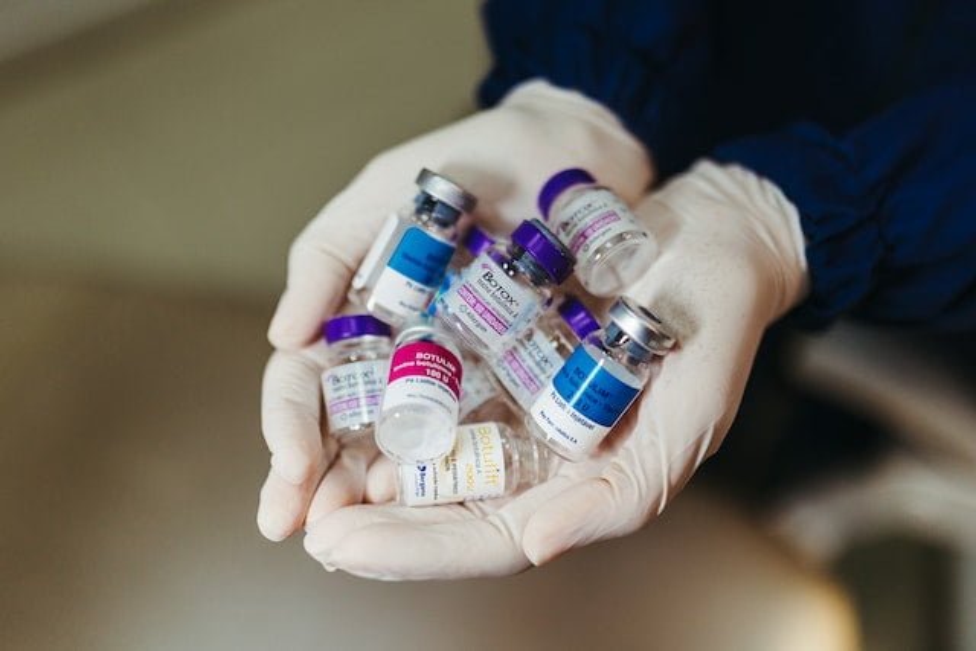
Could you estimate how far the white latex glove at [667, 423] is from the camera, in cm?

37.3 cm

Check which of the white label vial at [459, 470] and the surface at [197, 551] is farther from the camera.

the surface at [197, 551]

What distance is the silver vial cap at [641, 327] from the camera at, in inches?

14.1 in

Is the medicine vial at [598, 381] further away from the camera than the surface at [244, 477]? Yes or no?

no

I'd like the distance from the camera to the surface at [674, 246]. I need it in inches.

15.8 in

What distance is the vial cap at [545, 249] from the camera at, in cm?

37.3 cm

